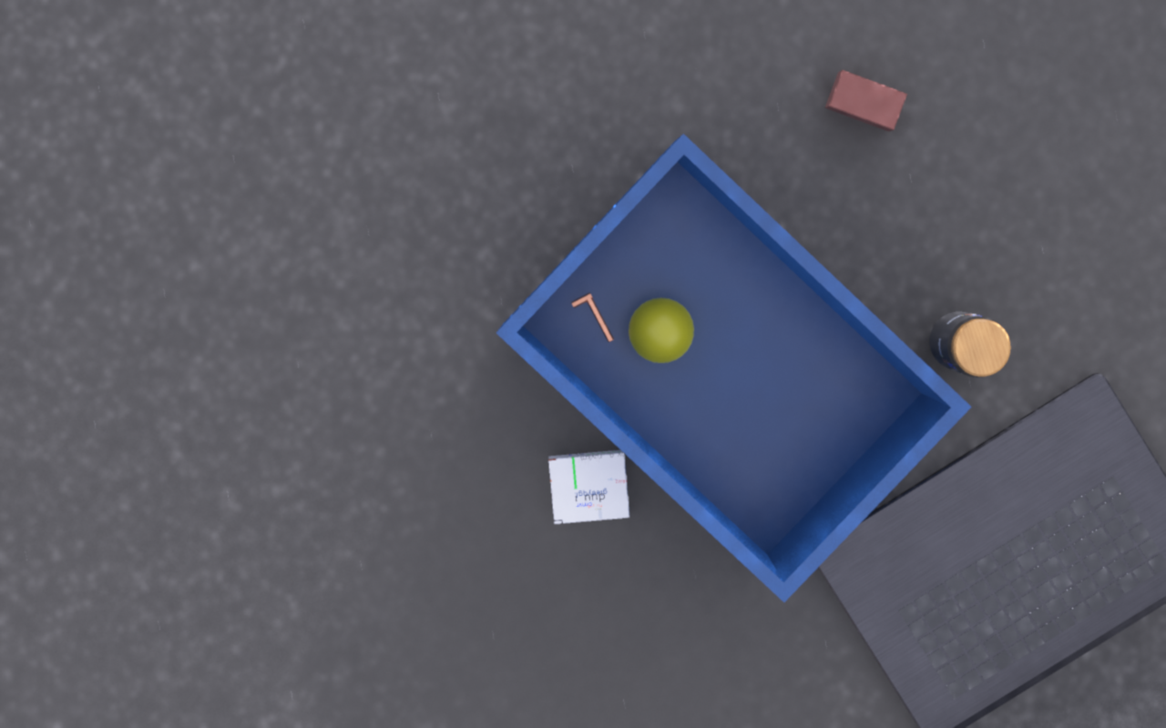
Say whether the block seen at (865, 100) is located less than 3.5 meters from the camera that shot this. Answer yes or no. yes
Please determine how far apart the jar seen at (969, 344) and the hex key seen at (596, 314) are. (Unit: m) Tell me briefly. It's about 0.38 meters.
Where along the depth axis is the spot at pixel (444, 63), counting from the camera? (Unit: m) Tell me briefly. 2.08 meters or so.
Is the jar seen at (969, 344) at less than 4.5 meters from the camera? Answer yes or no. yes
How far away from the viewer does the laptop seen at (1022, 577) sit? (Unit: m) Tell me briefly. Somewhere near 2.11 meters.
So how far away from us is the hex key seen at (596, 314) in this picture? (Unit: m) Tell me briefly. I'd say 2.09 meters.
